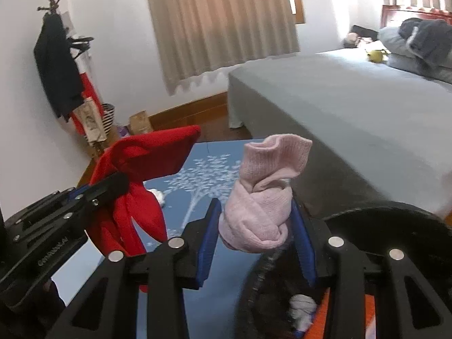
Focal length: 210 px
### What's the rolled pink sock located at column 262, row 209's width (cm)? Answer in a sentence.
Edge to edge, the rolled pink sock located at column 262, row 209 spans 3.4 cm.

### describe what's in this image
Two black grippers with blue-lined jaws hold a red cloth item and a bundled pink sock near a dark round basket, in a bedroom with a grey-covered bed, a curtain and clothes hanging on a rack.

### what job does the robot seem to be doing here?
Sorting or putting away socks and laundry

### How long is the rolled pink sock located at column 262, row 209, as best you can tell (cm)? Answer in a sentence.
From one end to the other, the rolled pink sock located at column 262, row 209 is roughly 6.7 cm.

